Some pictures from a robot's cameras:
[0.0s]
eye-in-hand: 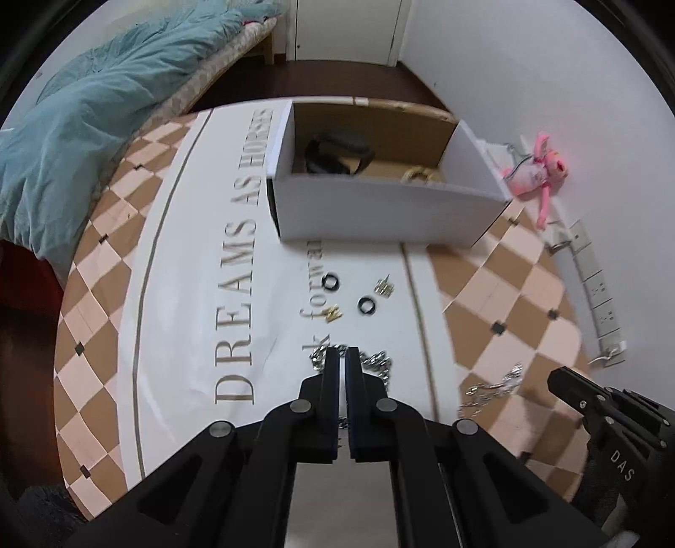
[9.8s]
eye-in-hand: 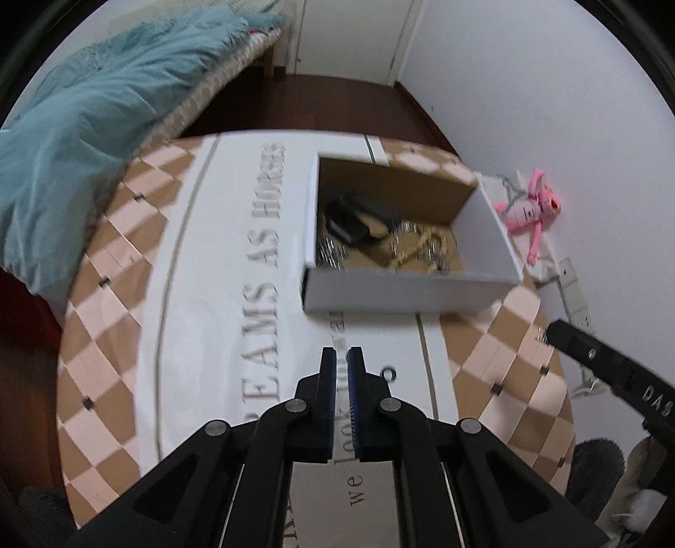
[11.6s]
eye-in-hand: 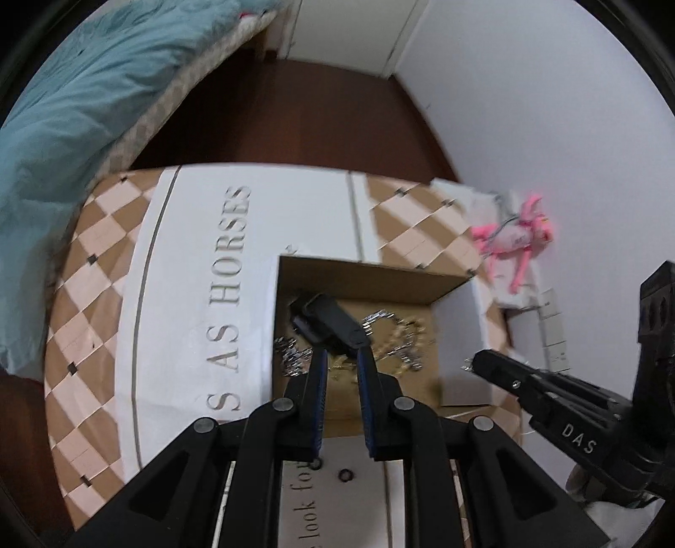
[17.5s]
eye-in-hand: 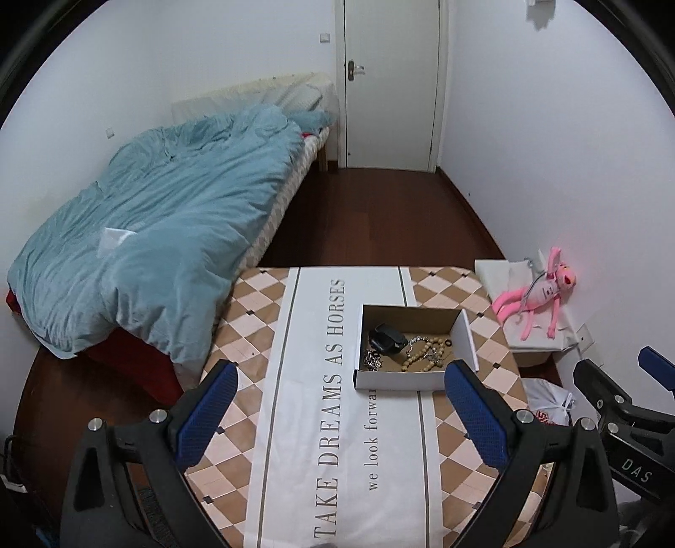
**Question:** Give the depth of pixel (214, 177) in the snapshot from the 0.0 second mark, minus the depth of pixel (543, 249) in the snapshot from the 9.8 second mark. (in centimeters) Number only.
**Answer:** -42.3

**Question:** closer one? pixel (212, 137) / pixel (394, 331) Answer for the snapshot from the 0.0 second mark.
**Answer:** pixel (394, 331)

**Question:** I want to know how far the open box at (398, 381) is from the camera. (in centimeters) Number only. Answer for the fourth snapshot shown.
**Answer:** 34.8

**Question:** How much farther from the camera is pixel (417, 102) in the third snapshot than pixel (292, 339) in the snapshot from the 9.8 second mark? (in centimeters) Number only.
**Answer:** 114.0

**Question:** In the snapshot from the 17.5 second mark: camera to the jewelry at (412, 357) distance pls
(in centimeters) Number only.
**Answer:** 40.9

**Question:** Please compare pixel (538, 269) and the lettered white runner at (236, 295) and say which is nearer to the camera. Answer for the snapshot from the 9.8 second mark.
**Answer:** lettered white runner at (236, 295)

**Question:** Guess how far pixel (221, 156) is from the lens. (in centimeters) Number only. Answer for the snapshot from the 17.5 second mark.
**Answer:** 95.5

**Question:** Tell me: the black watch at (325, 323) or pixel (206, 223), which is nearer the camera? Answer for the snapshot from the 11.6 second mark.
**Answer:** black watch at (325, 323)

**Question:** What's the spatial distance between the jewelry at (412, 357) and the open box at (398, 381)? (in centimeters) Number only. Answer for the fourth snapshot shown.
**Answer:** 7.4

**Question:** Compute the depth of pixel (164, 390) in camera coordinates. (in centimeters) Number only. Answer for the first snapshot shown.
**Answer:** 14.5

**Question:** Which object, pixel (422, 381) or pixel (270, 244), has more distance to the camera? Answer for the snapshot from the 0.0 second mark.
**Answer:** pixel (270, 244)

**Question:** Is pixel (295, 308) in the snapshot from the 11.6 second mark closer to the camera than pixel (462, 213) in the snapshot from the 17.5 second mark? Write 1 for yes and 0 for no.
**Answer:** 1

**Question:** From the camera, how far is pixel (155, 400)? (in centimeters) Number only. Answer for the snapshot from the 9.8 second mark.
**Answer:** 14.9

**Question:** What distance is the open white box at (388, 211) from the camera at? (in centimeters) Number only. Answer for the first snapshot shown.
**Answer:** 17.7

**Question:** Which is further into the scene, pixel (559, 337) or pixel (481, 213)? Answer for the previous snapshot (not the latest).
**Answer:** pixel (481, 213)

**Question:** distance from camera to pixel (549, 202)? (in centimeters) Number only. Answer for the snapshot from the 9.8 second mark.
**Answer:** 56.2

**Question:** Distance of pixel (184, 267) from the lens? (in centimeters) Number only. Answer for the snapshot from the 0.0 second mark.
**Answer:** 18.7

